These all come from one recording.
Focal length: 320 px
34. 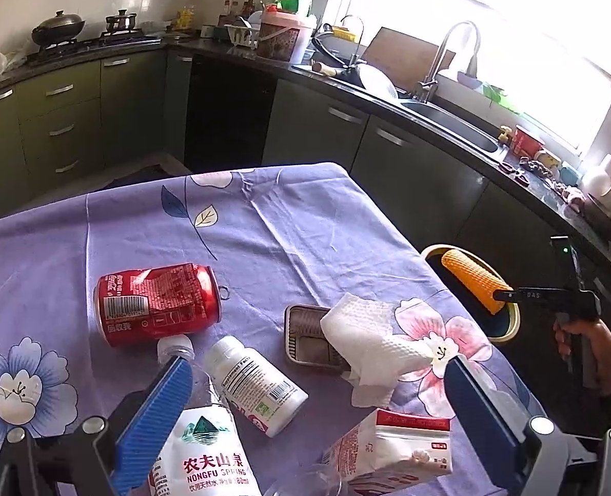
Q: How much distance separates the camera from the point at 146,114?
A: 154.6 centimeters
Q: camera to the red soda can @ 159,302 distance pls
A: 24.0 centimeters
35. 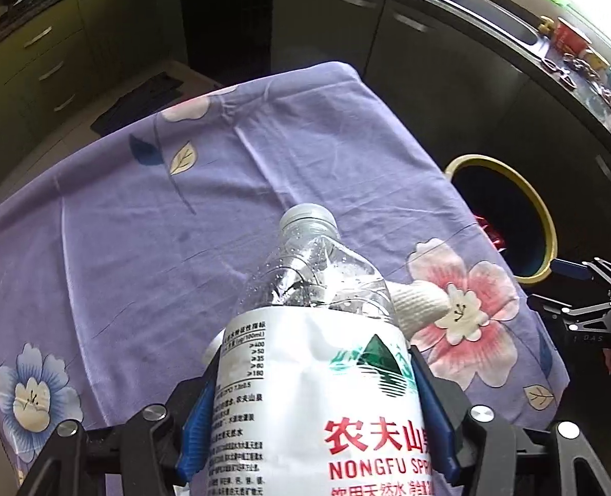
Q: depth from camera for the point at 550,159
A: 59.5 centimeters
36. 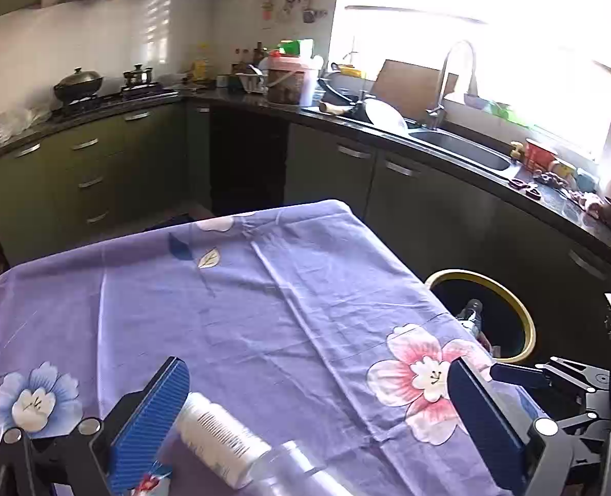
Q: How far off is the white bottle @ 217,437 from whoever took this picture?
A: 20.2 centimeters
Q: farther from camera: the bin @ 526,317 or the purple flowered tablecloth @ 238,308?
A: the bin
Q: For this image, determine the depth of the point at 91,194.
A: 143.8 centimeters
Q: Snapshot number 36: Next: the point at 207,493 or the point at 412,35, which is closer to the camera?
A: the point at 207,493
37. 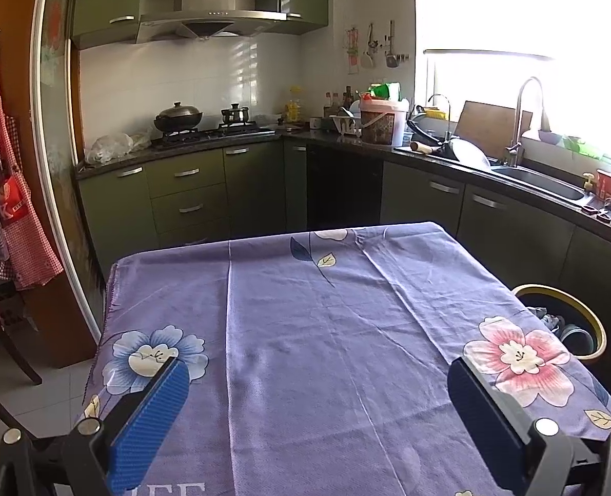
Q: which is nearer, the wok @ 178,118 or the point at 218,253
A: the point at 218,253
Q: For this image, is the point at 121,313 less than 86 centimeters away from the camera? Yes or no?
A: yes
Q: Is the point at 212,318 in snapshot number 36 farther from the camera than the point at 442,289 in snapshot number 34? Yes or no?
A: no
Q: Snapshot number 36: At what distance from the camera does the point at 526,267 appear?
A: 71.8 centimeters
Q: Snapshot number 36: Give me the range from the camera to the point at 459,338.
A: 36.5 centimeters
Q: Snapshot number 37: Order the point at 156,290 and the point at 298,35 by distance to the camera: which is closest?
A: the point at 156,290
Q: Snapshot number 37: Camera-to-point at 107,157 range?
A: 156.0 centimeters
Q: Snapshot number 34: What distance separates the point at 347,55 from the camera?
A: 135.1 centimeters
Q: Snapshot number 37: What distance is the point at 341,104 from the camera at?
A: 202.8 centimeters
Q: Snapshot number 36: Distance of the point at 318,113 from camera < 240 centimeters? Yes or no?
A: yes
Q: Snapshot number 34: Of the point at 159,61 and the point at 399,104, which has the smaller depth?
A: the point at 399,104
